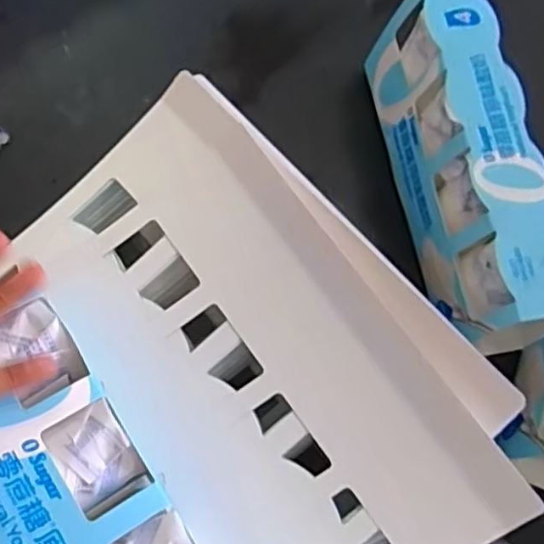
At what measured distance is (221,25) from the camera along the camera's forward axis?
0.606 m

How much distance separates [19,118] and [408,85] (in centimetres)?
31.8

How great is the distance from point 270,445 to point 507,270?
0.204 m

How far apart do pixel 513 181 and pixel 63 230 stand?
0.305 m

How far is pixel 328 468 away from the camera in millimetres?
372

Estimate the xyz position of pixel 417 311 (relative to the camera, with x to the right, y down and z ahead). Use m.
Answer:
(0.076, 0.023, 0.377)

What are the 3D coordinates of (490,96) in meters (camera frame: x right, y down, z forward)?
(0.147, -0.120, 0.509)

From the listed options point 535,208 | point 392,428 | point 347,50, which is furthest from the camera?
point 347,50

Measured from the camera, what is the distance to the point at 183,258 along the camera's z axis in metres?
0.397

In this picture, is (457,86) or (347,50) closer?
(457,86)

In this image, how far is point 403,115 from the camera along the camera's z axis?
56.2 cm

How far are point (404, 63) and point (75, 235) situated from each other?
30.6cm

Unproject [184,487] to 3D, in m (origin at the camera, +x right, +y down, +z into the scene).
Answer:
(-0.051, 0.125, 0.366)

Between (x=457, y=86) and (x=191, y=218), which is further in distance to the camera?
(x=457, y=86)

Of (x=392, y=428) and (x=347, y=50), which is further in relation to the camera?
(x=347, y=50)

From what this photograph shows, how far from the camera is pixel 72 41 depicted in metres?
0.581

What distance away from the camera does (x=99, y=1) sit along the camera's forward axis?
591 millimetres

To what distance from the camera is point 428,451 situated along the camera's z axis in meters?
0.369

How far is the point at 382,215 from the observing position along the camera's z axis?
628mm

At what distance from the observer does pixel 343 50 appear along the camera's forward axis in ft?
2.066

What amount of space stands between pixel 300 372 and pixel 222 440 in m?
0.060

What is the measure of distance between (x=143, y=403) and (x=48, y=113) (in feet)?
0.972

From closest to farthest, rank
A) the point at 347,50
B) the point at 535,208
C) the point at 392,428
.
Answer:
the point at 392,428 < the point at 535,208 < the point at 347,50
